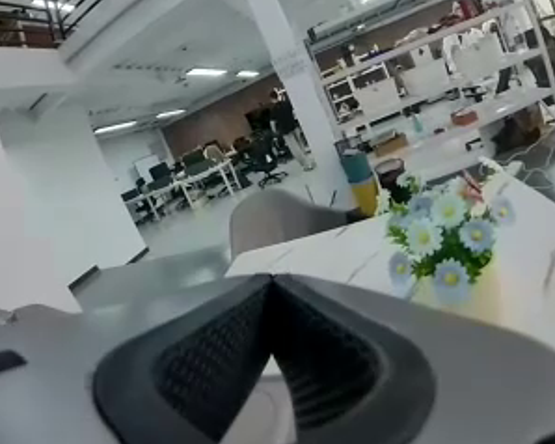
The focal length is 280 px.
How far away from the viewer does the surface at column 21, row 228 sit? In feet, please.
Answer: 9.4 ft.
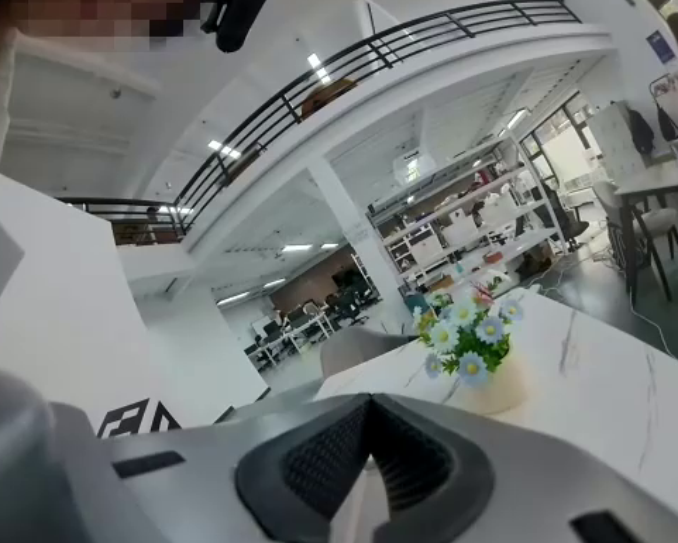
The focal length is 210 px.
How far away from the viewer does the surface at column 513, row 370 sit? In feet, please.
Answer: 0.7 ft.
